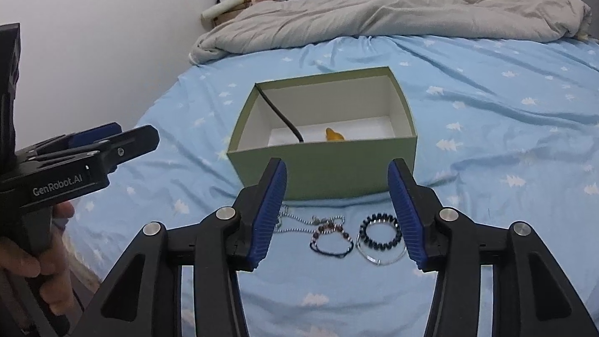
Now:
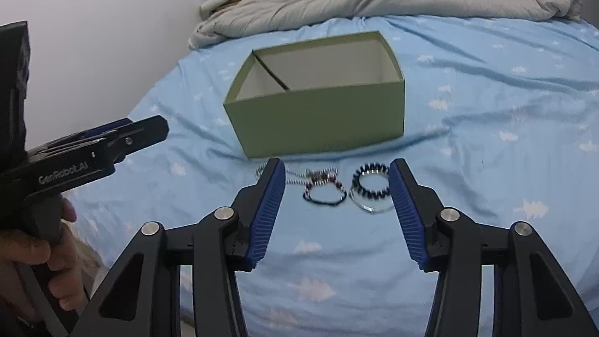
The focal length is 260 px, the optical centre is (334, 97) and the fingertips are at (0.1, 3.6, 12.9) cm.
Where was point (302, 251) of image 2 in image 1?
[310, 303]
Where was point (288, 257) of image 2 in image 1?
[297, 308]
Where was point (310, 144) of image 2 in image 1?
[316, 191]
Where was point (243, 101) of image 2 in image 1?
[247, 151]
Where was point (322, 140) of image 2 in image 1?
[329, 188]
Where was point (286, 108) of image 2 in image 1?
[292, 156]
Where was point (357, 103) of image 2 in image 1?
[366, 156]
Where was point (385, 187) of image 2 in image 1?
[392, 239]
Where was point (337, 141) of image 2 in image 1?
[344, 188]
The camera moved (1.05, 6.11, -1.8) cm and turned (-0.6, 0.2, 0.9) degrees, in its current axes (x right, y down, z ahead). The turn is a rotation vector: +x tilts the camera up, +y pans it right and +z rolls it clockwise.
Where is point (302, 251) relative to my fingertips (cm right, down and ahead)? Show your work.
Same point in image 1: (310, 303)
Lens distortion: too large to triangulate
Depth by eye: about 23.8 cm
Right of the camera: about -3.4 cm
Down from the camera: about 16.3 cm
From the fingertips = (right, down, depth) - fingertips = (-3.4, 16.3, 23.8) - (0.1, 3.6, 12.9) = (-3.5, 12.7, 10.9) cm
If I closed now, would that point be between the fingertips? no
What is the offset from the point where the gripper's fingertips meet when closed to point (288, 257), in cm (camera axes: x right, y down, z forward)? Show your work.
Same point in image 1: (297, 308)
Lens distortion: too large to triangulate
Depth by eye: about 23.5 cm
Right of the camera: about -4.8 cm
Down from the camera: about 17.0 cm
From the fingertips = (right, down, depth) - fingertips = (-4.8, 17.0, 23.5) - (0.1, 3.6, 12.9) = (-4.9, 13.4, 10.6) cm
If I closed now, would that point be between the fingertips? no
